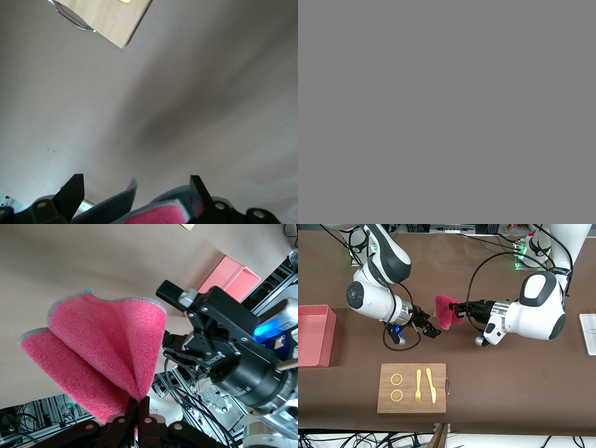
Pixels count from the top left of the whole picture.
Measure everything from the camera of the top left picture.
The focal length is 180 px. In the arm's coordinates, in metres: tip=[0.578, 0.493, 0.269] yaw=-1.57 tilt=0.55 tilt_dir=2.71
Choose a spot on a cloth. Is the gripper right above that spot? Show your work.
Cloth: at (162, 212)
Going straight down, the gripper lands at: (174, 70)
Gap right in the picture: about 0.026 m (measured in the arm's xy plane; from this camera angle, the point appears left of the landing spot)
Gap up in the picture: about -0.025 m
Picture right, in the arm's axes = (cos(yaw), sin(yaw)) = (cos(-1.57), sin(-1.57)) = (0.001, -1.000)
Picture up, in the arm's axes = (-sin(yaw), cos(yaw)) = (1.000, 0.001)
Move = gap right * picture right + gap up * picture up = 0.026 * (0.001, -1.000) + (-0.025) * (1.000, 0.001) = (-0.025, -0.026) m
Goal = tip + move = (0.578, 0.493) + (-0.025, -0.026) = (0.553, 0.467) m
Length of the move = sqrt((-0.025)^2 + (-0.026)^2) = 0.036 m
Lined up (within 0.02 m)? 0.036 >= 0.02, so no
